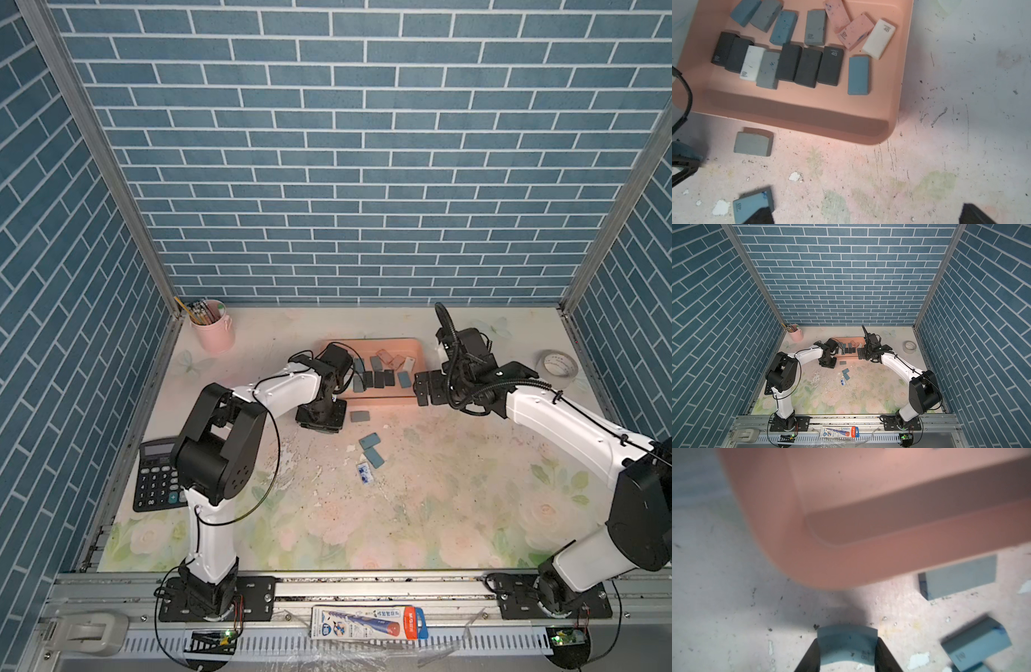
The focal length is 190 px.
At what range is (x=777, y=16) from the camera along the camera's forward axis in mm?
280

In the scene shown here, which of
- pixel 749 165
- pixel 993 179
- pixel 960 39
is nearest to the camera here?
pixel 993 179

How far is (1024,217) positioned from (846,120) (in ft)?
0.710

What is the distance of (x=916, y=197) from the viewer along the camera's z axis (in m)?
0.223

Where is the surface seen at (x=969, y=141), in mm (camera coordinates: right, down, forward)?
(137, 32, 221)

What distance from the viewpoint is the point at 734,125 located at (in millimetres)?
270

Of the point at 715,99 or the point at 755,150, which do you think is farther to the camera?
the point at 715,99

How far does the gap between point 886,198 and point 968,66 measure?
180 millimetres

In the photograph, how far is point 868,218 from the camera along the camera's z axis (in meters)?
0.228

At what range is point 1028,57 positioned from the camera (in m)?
0.222

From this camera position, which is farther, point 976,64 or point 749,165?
point 749,165

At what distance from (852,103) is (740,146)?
0.150 meters

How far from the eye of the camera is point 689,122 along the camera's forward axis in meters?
0.280

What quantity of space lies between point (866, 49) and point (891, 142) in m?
0.112

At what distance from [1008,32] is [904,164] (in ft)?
0.657

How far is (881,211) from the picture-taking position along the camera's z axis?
22.7 centimetres

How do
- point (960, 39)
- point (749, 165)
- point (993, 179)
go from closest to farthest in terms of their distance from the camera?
point (993, 179)
point (960, 39)
point (749, 165)

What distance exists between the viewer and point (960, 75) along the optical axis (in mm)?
232

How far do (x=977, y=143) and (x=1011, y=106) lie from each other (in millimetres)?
57

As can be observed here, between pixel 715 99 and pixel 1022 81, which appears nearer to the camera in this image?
pixel 1022 81

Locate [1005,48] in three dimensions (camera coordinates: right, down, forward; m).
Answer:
(0.191, -0.074, 0.228)

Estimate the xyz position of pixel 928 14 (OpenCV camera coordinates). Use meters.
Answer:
(0.103, -0.121, 0.249)

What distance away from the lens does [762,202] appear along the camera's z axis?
0.791 ft
